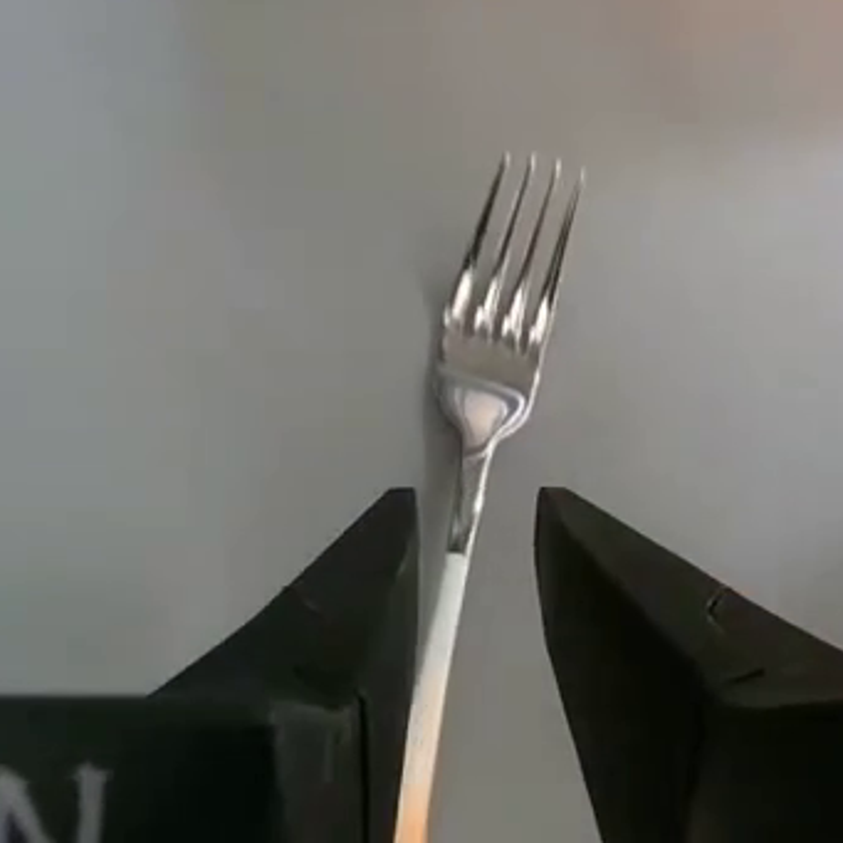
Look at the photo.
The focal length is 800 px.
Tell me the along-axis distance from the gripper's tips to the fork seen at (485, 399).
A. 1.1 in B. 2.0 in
B.
